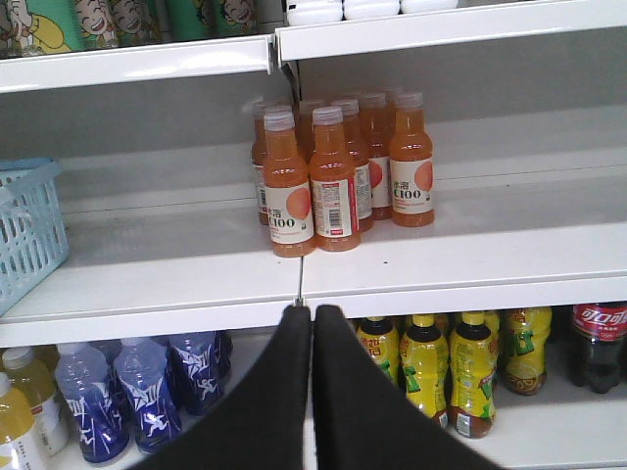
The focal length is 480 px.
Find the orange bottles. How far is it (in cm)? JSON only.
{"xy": [333, 176], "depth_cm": 64.6}
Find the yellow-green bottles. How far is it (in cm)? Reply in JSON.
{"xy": [475, 376], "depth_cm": 68.5}
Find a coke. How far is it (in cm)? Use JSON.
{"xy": [600, 343], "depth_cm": 75.1}
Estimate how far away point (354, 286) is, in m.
0.592
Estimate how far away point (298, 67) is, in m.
0.822
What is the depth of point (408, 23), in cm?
45.9
